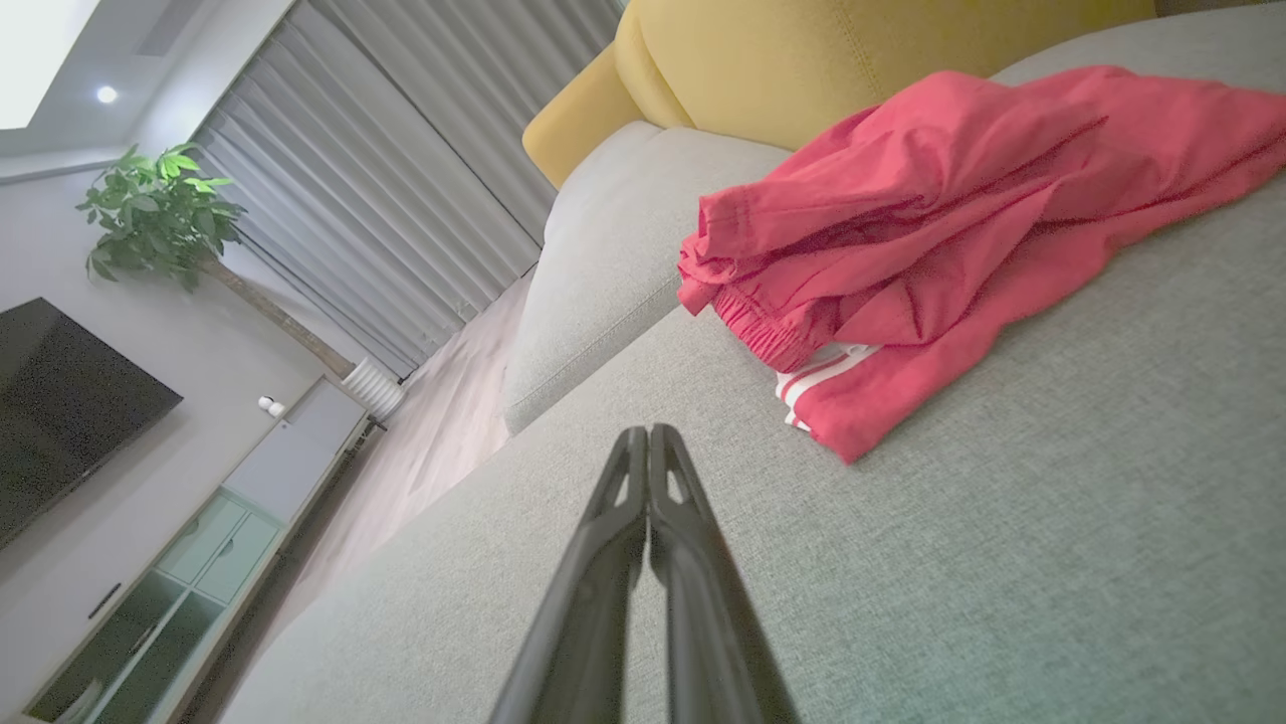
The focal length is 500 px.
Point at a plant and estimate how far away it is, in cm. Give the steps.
Location: (156, 211)
Edges: (102, 279), (205, 173)
Apparent span = √((205 - 102)² + (279 - 173)²) = 148 px
True span ≈ 83.0 cm
Depth = focal length · true span / apparent span = 500 · 83.0 / 148 = 280.4 cm
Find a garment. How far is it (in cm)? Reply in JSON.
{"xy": [955, 240], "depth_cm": 18.6}
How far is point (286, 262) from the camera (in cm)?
364.0
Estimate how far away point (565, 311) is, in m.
0.727
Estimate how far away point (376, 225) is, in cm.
359.0
